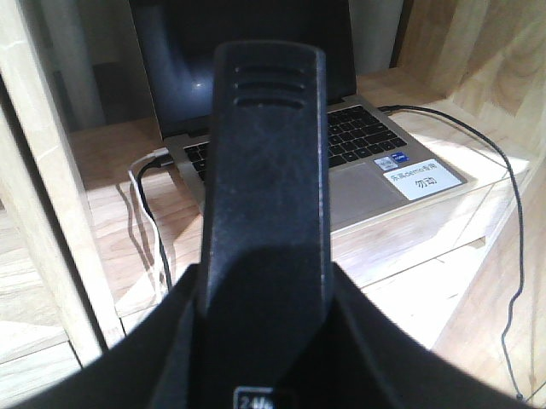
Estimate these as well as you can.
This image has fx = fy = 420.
the spot at pixel (x=473, y=356) compared to the spot at pixel (x=318, y=76), nearer:
The spot at pixel (x=318, y=76).
foreground pick, the stapler @ (x=265, y=196) vs the spot at pixel (x=71, y=296):
The stapler @ (x=265, y=196).
range to the spot at pixel (x=493, y=382):
85 cm.
camera-to-spot at pixel (x=375, y=341) distance:
8 cm.
